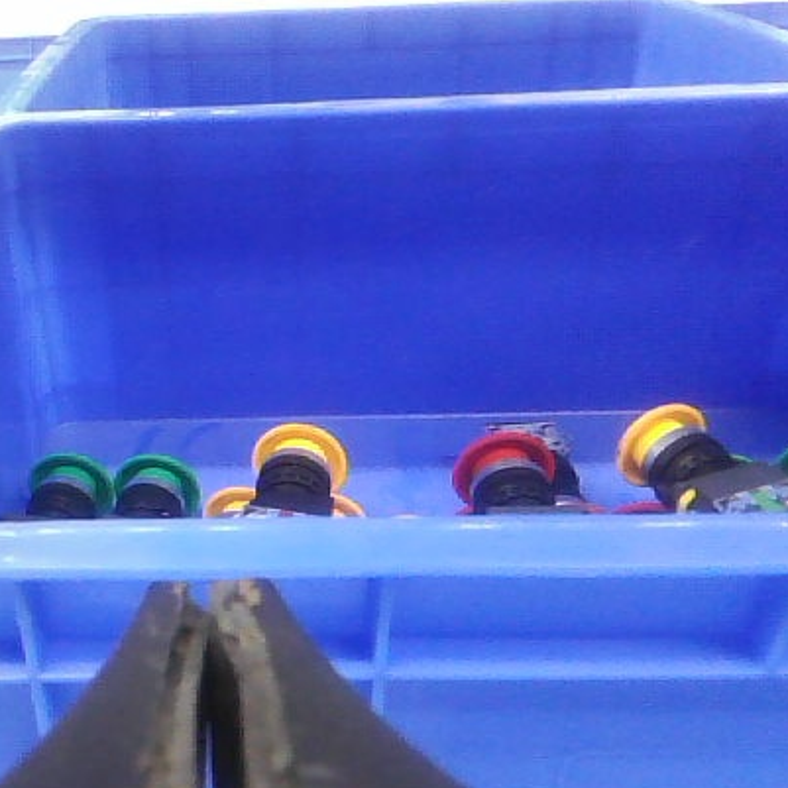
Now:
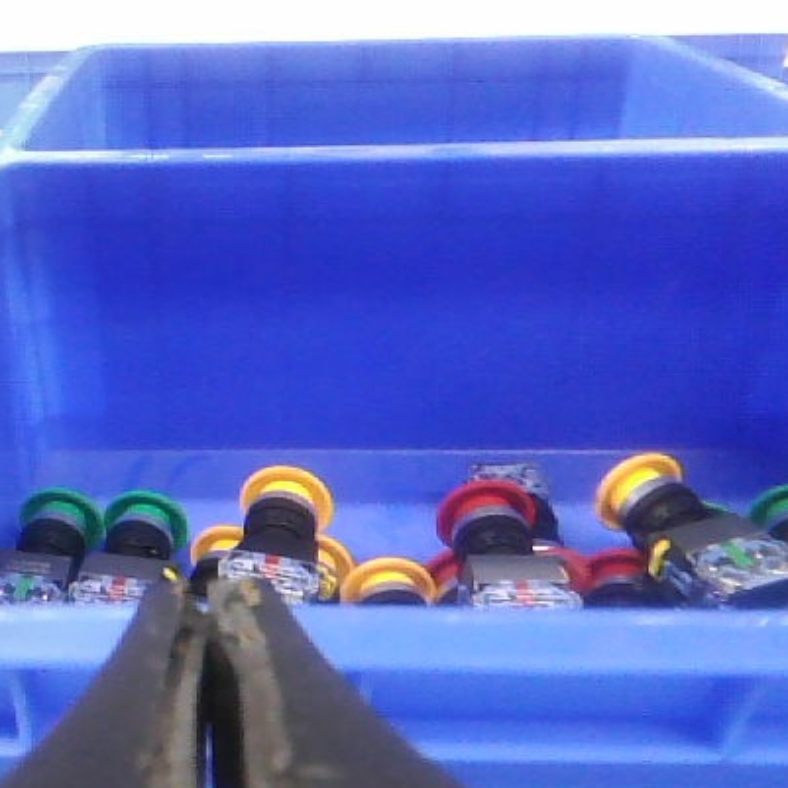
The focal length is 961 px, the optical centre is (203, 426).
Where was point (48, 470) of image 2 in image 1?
[56, 440]
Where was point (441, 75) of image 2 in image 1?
[449, 44]
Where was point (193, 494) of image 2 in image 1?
[204, 460]
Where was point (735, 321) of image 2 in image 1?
[757, 274]
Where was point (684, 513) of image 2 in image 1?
[710, 462]
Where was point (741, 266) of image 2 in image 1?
[762, 216]
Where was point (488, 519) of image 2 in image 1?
[507, 472]
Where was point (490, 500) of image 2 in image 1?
[508, 453]
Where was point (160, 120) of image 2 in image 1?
[164, 91]
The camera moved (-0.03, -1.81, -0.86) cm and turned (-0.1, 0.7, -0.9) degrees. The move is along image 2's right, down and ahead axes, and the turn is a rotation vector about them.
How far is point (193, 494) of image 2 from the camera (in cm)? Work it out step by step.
Match in image 1: (204, 460)
Lens distortion: small
Without the rotation = (204, 460) rotated by (0.1, -0.7, 0.9) degrees = (192, 458)
Shift in y = 458 − 494 = -36 px
Pixels from centre = 458 − 426 = 32 px
Depth = (focal length × move down − pixels from centre × move ahead) / shift = (961 × (-1.81) − 32 × (-0.86)) / (-36) = (-1739.41 − (-27.52)) / (-36) = -1711.89 / (-36) = 47.6 cm
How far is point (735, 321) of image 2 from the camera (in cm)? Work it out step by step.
Match in image 1: (757, 274)
Lens distortion: small
Without the rotation = (757, 274) rotated by (0.1, -0.7, 0.9) degrees = (744, 282)
Shift in y = 282 − 321 = -39 px
Pixels from centre = 282 − 426 = -144 px
Depth = (focal length × move down − pixels from centre × move ahead) / shift = (961 × (-1.81) − (-144) × (-0.86)) / (-39) = (-1739.41 − 123.84) / (-39) = -1863.25 / (-39) = 47.8 cm
